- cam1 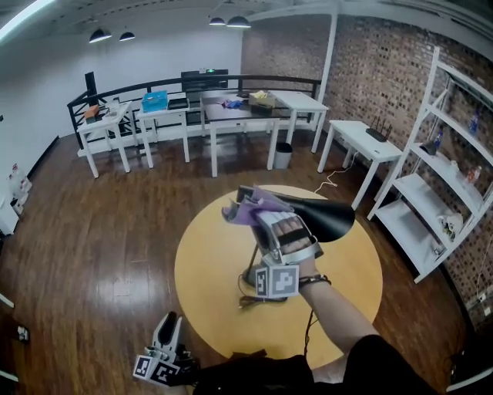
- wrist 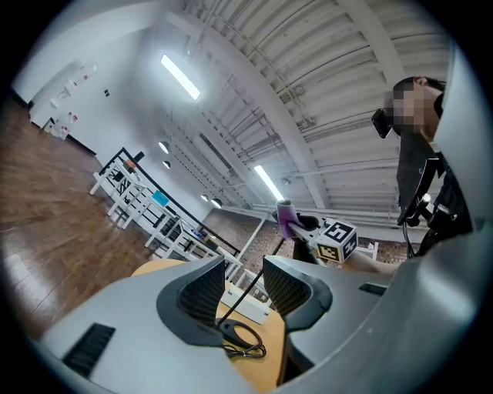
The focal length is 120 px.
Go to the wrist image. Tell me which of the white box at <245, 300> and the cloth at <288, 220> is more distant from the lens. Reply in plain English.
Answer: Ranking the white box at <245, 300> and the cloth at <288, 220> by depth, the farther comes out as the white box.
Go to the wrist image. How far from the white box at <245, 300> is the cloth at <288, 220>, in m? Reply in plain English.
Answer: The distance of the cloth at <288, 220> from the white box at <245, 300> is about 0.46 meters.
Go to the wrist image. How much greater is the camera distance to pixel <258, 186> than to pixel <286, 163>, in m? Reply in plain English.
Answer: Taking pixel <286, 163> as the reference, pixel <258, 186> is farther away by 1.17 meters.
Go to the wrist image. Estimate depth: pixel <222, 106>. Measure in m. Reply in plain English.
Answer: From where the picture was taken, pixel <222, 106> is about 2.11 meters away.
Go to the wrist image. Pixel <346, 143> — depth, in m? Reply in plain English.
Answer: The estimated depth of pixel <346, 143> from the camera is 1.35 meters.
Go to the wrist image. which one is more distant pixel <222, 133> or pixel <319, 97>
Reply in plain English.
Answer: Between pixel <319, 97> and pixel <222, 133>, the one that lies farther from the camera is pixel <222, 133>.
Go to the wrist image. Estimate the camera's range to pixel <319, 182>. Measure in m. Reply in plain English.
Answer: The scene depth at pixel <319, 182> is 2.06 meters.
